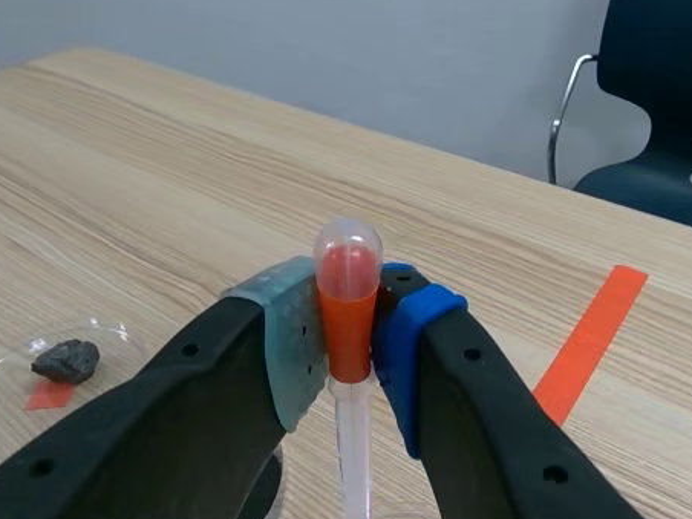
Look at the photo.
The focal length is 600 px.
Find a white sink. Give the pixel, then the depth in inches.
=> No white sink in this image
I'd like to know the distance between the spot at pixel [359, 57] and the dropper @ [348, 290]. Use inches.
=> 36.8 in
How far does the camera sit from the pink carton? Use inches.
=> Not found
